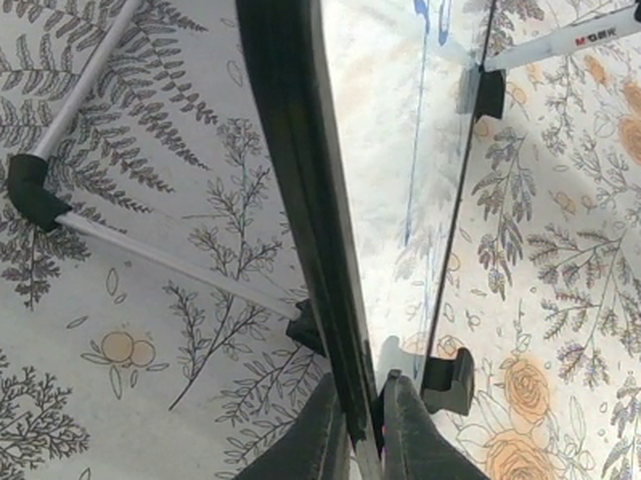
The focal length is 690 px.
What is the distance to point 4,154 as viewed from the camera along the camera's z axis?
0.231 metres

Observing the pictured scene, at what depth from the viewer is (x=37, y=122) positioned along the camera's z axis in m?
0.242

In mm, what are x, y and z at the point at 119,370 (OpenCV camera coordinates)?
(-61, 40, 216)

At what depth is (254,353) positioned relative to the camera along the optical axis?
23.9cm

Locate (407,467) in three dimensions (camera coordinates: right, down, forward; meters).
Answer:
(0.012, 0.030, 0.089)

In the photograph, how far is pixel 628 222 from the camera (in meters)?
0.392

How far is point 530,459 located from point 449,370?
7.1 cm

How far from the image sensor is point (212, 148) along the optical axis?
0.893 feet

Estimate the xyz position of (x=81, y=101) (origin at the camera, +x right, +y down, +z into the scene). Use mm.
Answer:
(-82, -47, 252)

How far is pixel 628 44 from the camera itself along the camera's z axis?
0.492 metres

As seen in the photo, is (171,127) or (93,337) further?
(171,127)

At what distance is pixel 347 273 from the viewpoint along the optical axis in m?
0.092

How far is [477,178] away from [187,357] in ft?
0.589

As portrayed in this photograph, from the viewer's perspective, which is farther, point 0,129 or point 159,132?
point 159,132

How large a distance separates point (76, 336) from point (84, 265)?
0.024 meters

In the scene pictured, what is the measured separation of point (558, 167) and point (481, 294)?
11.6 cm

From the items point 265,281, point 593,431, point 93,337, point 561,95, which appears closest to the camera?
point 93,337

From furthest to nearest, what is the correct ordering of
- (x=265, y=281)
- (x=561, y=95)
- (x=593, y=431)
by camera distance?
(x=561, y=95)
(x=593, y=431)
(x=265, y=281)

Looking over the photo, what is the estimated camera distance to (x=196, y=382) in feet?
0.737

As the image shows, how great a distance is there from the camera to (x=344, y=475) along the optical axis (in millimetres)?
87

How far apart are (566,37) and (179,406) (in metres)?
0.201

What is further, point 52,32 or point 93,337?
point 52,32

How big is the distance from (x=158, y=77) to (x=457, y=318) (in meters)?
0.154
